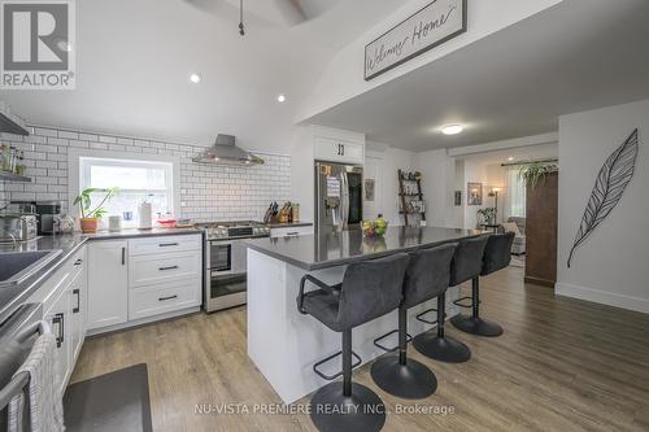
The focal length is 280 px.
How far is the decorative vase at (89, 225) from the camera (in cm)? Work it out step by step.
Opposite edges: (80, 225), (98, 225)
Physical span ≈ 17.8 cm
Apparent span = 98 - 80 = 18 px
Distance = focal length · physical span / apparent span = 280 · 17.8 / 18 = 276.9 cm
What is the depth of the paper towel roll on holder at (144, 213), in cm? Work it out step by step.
Opposite edges: (145, 201), (145, 229)
Physical span ≈ 33.0 cm
Apparent span = 229 - 201 = 28 px
Distance = focal length · physical span / apparent span = 280 · 33.0 / 28 = 330.0 cm
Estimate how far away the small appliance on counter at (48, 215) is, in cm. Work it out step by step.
Opposite edges: (48, 200), (48, 234)
Physical span ≈ 32.2 cm
Apparent span = 234 - 200 = 34 px
Distance = focal length · physical span / apparent span = 280 · 32.2 / 34 = 265.2 cm
